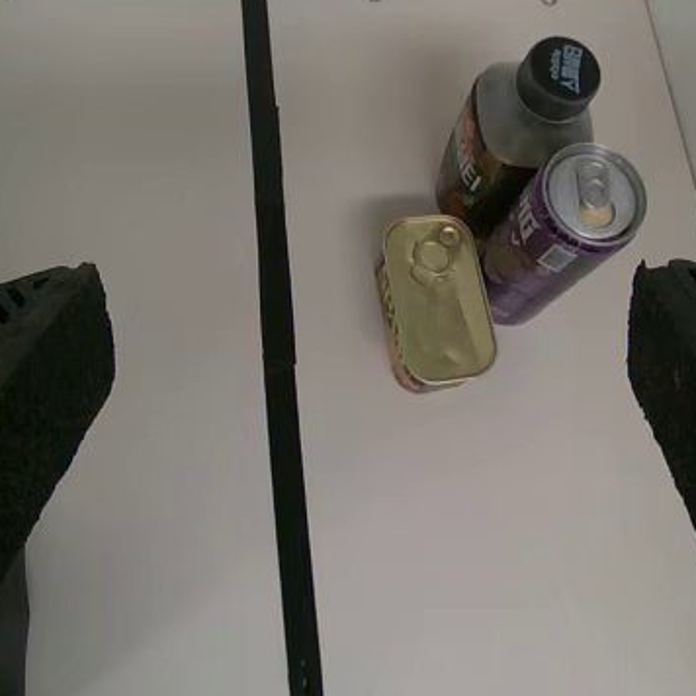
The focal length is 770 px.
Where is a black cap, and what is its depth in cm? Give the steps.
Pixel: (556, 81)
Endpoints: (535, 113), (580, 46)
Span in the image = sqrt((580 - 535)**2 + (113 - 46)**2) = 81 px
True span ~ 4.1 cm
Depth = focal length * true span / span in the image = 770 * 4.1 / 81 = 39.0 cm
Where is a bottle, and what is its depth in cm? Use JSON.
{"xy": [526, 110], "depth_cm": 39.3}
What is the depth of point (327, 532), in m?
0.435
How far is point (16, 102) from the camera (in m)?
0.490
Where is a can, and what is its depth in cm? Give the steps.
Pixel: (577, 216)
Endpoints: (518, 198), (590, 270)
Span in the image = sqrt((590 - 518)**2 + (270 - 198)**2) = 102 px
True span ~ 5.1 cm
Depth = focal length * true span / span in the image = 770 * 5.1 / 102 = 38.5 cm
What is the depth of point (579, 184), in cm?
37.5
